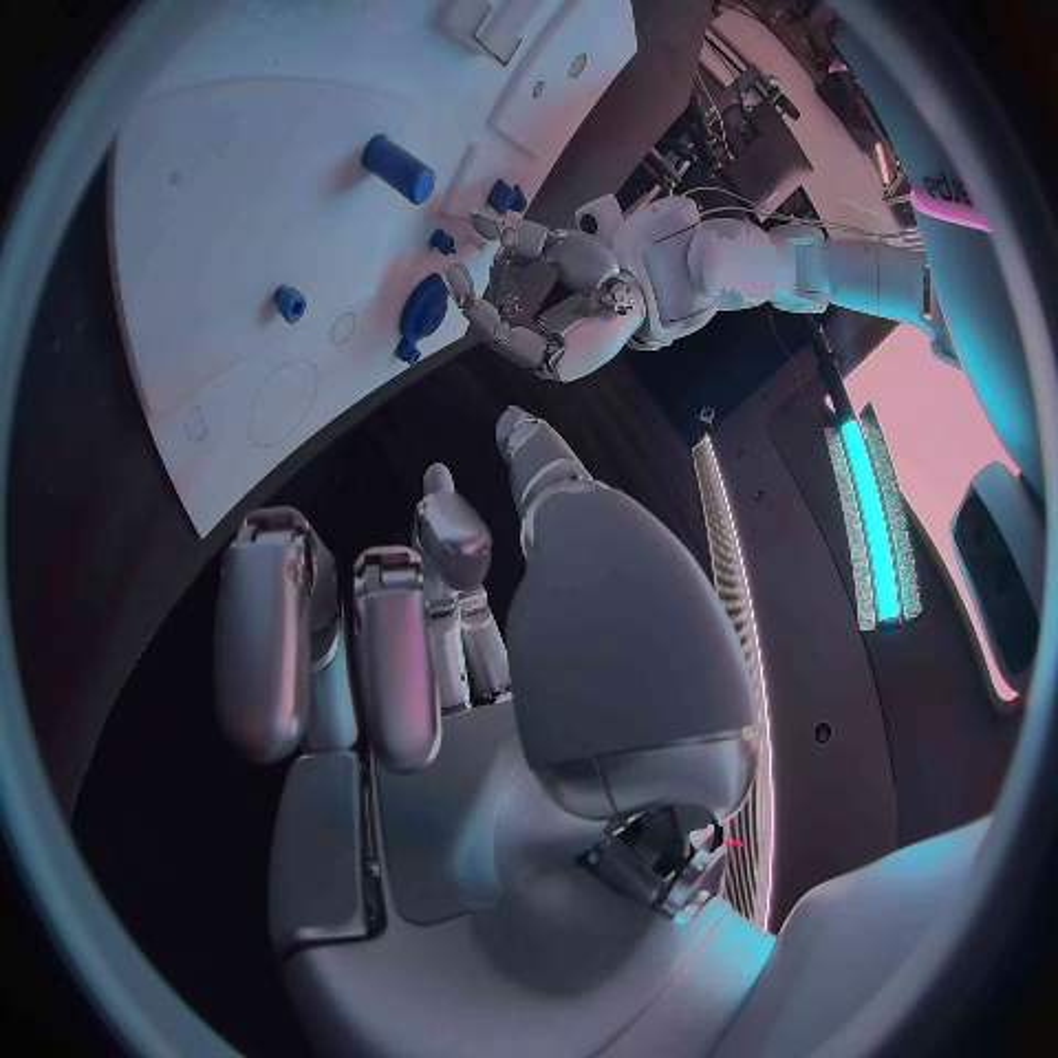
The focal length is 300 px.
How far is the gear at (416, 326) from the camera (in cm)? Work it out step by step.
Physical size ≈ 7.5 cm
Opposite edges: (401, 357), (440, 278)
Size in the image = √((440 - 401)² + (357 - 278)²) = 88 px
Depth = focal length · physical size / size in the image = 300 · 7.5 / 88 = 25.6 cm
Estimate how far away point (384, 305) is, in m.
0.205
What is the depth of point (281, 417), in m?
0.173
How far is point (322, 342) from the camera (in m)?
0.169
